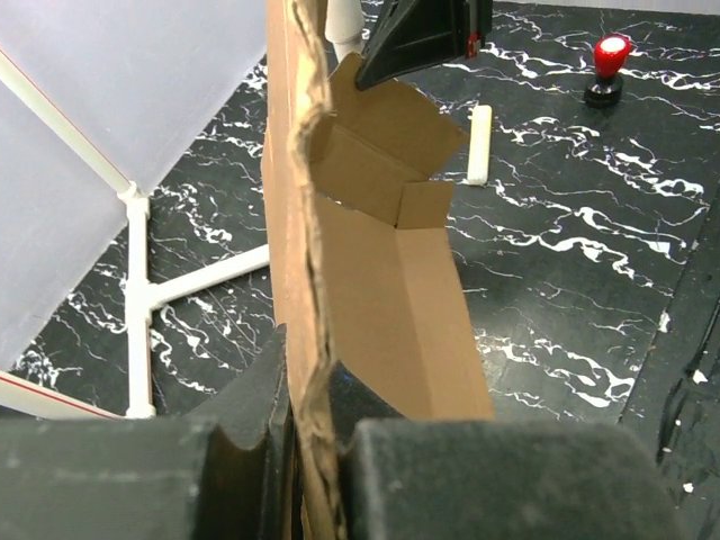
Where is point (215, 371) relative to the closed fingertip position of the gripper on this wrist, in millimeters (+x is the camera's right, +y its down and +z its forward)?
(-158, 105, 429)

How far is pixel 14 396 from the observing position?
380 millimetres

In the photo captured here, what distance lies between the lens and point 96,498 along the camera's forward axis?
28 mm

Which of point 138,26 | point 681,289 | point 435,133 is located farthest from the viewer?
point 138,26

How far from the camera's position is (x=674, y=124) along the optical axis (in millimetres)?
594

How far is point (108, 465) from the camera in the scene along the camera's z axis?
3.0cm

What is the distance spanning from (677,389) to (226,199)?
23.10 inches

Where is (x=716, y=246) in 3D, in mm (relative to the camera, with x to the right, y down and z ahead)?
(351, -23, 518)

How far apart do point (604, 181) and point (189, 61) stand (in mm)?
623

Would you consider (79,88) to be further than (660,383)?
Yes

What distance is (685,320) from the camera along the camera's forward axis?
49.0 centimetres

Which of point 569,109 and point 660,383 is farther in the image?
point 569,109

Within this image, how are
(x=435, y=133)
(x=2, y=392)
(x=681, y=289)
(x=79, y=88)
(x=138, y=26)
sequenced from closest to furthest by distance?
(x=2, y=392) < (x=435, y=133) < (x=681, y=289) < (x=79, y=88) < (x=138, y=26)

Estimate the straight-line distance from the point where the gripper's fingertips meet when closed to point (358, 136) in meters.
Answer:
0.311

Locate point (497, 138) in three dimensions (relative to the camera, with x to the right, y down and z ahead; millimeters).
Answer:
(175, -168, 646)

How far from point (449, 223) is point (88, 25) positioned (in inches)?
21.28

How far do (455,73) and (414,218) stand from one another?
0.334 meters

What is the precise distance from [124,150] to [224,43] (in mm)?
255

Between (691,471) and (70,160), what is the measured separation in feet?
2.584

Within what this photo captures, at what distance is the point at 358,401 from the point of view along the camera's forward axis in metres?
0.087

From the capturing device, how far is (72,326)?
0.671 meters

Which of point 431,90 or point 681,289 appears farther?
point 431,90

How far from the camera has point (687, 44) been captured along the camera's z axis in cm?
64.6

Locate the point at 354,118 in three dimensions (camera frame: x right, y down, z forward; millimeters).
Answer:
(-5, -129, 417)

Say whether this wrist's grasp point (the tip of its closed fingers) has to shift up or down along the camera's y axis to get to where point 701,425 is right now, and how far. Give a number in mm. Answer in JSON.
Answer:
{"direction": "down", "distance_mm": 115}

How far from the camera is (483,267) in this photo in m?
0.563

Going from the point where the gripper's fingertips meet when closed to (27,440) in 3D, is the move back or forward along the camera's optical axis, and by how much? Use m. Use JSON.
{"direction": "back", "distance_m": 0.118}
